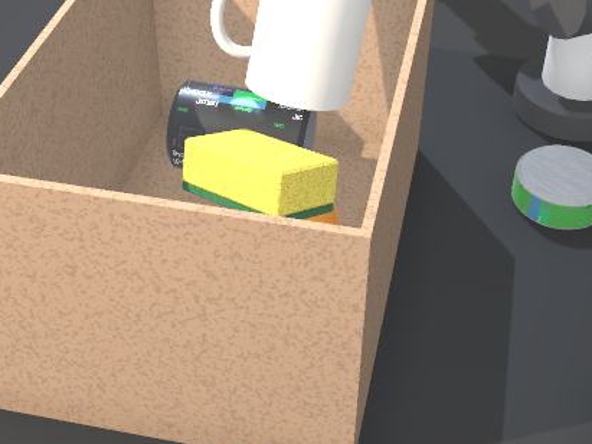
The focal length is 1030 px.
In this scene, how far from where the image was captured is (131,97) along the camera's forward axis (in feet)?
3.02

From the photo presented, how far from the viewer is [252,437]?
2.329ft

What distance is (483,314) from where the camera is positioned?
0.83 m

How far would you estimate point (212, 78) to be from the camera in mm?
983

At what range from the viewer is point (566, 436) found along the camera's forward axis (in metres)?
0.74

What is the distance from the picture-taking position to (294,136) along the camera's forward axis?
80.2 cm

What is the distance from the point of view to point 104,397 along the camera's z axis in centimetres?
71.6

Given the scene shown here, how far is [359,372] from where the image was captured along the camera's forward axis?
0.64 meters
